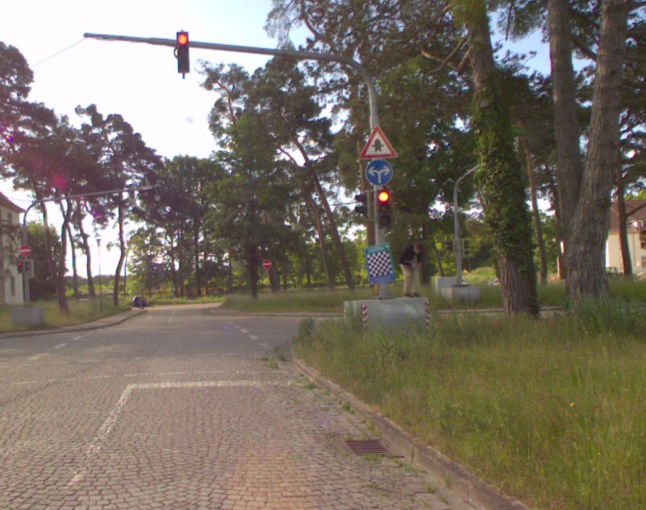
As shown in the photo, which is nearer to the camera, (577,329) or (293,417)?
(293,417)

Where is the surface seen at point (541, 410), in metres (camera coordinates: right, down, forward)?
(1.77, 1.32, 5.65)

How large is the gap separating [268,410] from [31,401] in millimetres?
3637

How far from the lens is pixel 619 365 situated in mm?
8164

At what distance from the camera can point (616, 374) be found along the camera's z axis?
25.7 feet

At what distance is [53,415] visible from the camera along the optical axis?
7051 mm

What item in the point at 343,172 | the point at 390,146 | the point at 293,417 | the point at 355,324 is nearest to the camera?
the point at 293,417

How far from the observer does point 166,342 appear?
17559 mm

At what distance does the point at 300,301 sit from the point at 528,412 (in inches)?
1254

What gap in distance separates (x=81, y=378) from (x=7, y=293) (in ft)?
182

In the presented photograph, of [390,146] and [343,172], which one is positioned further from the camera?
[343,172]

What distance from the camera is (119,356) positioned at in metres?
13.9

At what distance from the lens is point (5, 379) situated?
422 inches

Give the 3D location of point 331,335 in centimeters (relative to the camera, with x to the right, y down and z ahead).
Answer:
(6, 149, 1149)

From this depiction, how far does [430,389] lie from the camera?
23.3 ft

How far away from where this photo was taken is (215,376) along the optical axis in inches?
415

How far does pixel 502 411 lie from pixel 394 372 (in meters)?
2.64

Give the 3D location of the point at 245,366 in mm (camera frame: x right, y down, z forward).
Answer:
(-1596, 2186, 11851)

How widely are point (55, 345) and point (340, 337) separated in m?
11.3

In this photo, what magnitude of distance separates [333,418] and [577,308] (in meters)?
6.04

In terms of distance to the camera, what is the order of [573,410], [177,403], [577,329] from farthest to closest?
[577,329] → [177,403] → [573,410]

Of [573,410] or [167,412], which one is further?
[167,412]

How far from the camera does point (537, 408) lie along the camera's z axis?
5.89m
